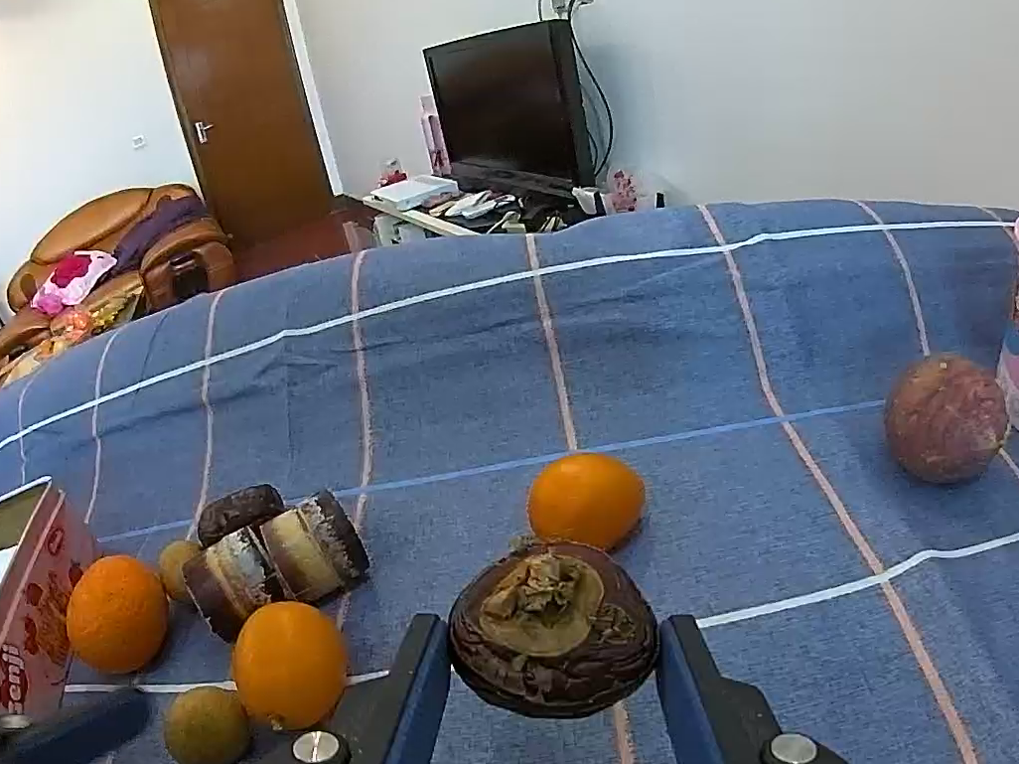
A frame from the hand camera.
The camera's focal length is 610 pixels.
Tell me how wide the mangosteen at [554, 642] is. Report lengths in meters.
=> Approximately 0.036 m.
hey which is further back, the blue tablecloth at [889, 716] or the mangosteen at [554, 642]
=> I think the blue tablecloth.
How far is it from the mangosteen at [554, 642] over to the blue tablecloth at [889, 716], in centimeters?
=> Roughly 10.3 cm.
